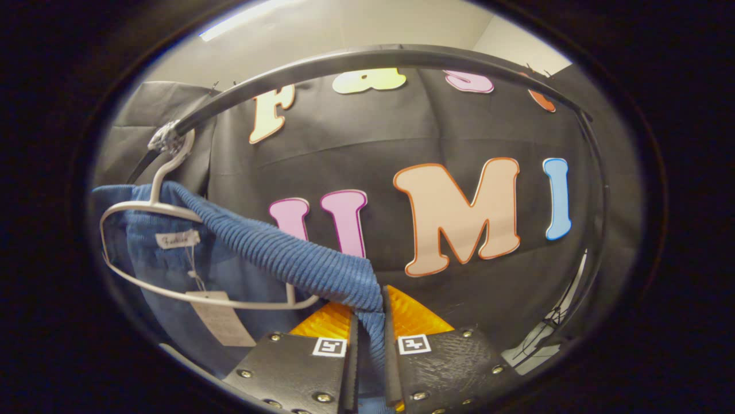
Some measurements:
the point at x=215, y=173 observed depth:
21.2 inches
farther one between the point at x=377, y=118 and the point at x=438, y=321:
the point at x=377, y=118
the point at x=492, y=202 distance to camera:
15.9 inches
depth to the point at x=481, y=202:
16.1 inches
